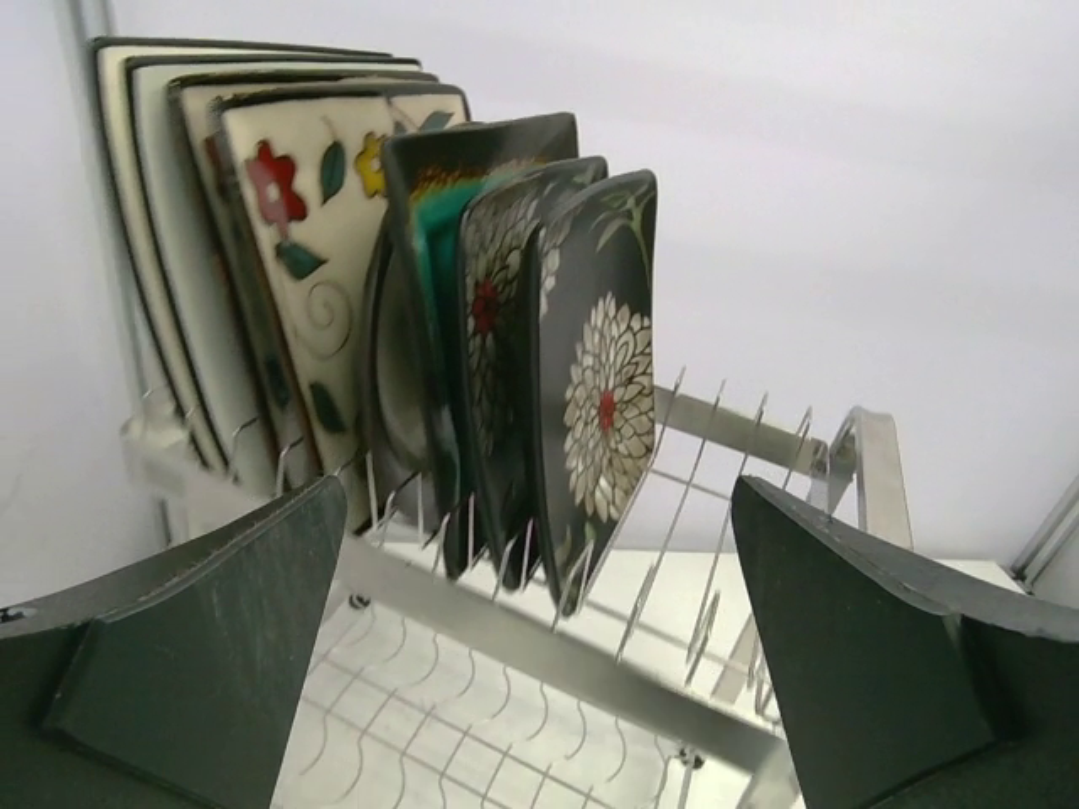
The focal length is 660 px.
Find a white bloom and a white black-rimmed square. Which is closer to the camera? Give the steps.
White bloom: at (606, 395), depth ~ 40.3 cm
White black-rimmed square: at (144, 186), depth ~ 26.2 cm
Comparison: 26.2 < 40.3
Answer: white black-rimmed square
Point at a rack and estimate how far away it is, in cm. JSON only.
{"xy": [508, 624], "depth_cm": 27.9}
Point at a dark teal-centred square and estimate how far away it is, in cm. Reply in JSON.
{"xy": [442, 255], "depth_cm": 27.9}
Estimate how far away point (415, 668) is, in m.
0.63
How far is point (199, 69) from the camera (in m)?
0.27
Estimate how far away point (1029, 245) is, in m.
0.72
